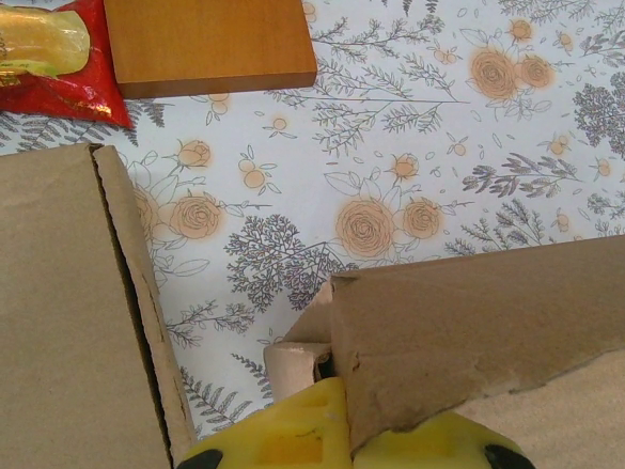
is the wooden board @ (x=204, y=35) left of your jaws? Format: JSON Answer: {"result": true}
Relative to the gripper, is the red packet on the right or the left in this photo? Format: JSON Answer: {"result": "left"}
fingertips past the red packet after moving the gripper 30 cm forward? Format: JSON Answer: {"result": true}
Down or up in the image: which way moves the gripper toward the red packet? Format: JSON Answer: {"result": "up"}
